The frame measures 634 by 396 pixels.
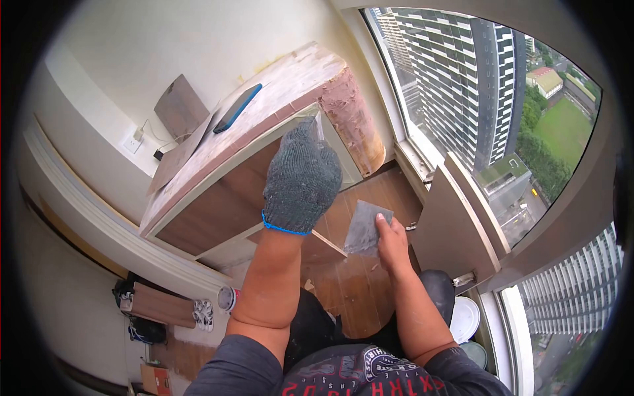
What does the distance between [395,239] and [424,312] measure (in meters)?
0.165

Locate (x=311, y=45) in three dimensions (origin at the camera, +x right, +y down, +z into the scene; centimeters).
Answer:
(-3.2, -50.1, 51.7)

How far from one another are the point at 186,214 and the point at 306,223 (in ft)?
1.341

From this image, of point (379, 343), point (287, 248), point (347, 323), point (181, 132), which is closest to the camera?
point (287, 248)

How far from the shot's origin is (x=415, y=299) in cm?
32.7

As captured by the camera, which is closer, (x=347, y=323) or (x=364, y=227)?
(x=364, y=227)

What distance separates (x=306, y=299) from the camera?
60.1cm

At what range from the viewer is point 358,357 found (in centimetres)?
28.0

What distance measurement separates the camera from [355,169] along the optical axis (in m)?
0.448

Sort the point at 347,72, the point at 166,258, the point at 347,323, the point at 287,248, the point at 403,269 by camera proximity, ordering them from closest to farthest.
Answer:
the point at 287,248 < the point at 347,72 < the point at 403,269 < the point at 347,323 < the point at 166,258

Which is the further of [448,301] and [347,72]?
[448,301]

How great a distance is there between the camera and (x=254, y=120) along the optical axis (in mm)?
340

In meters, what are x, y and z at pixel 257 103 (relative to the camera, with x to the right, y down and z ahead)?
(-0.140, -0.211, 0.394)

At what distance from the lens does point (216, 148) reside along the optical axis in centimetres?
37.5

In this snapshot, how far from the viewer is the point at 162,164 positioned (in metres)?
0.592

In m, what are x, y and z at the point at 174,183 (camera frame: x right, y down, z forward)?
(-0.397, -0.044, 0.443)

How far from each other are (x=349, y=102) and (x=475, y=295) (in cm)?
70.2

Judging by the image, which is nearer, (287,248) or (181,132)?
(287,248)

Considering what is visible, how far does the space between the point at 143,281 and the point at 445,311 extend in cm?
195.1

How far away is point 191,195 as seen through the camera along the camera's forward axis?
406 mm

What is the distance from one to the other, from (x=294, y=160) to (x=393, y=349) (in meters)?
0.495

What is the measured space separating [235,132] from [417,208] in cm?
92.7

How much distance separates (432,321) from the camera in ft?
0.978
